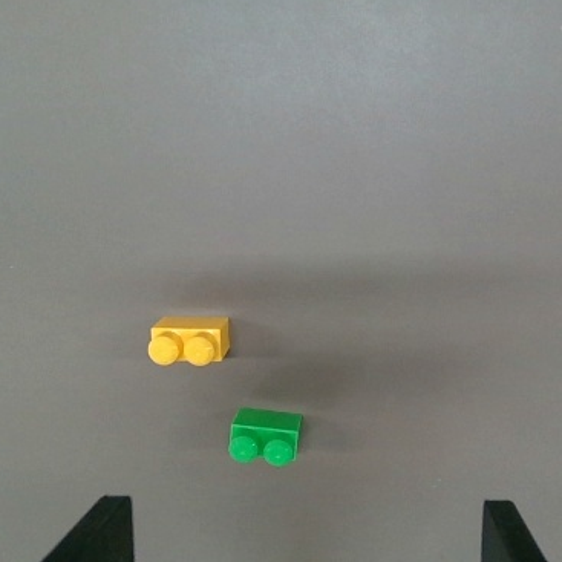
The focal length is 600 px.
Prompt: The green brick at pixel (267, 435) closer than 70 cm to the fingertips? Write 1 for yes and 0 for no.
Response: 1

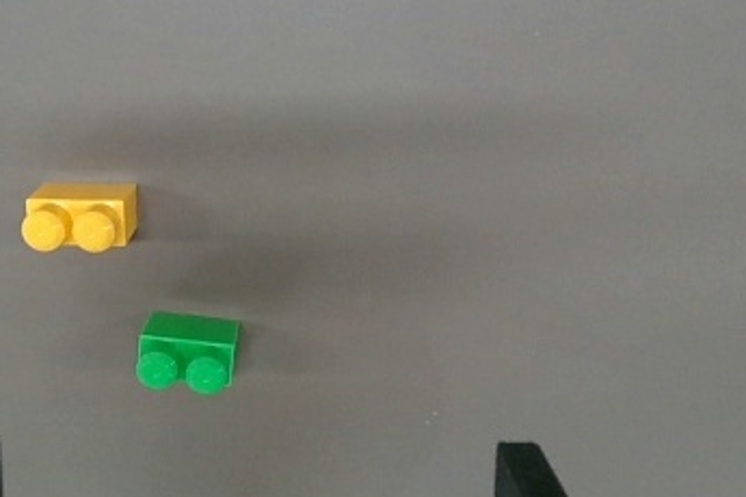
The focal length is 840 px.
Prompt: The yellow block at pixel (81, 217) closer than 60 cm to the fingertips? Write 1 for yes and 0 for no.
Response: 1

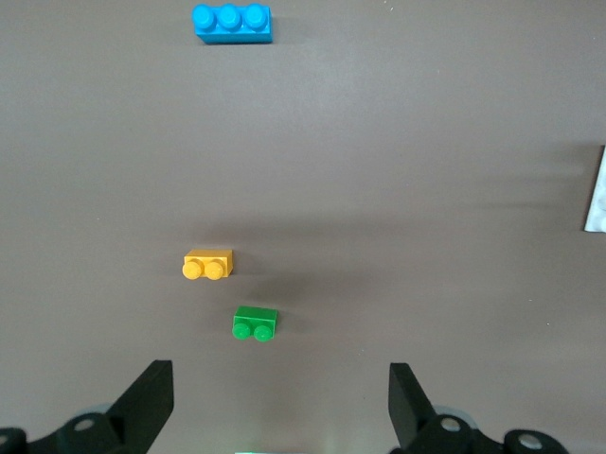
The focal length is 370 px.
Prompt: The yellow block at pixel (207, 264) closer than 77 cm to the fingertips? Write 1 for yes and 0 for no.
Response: 1

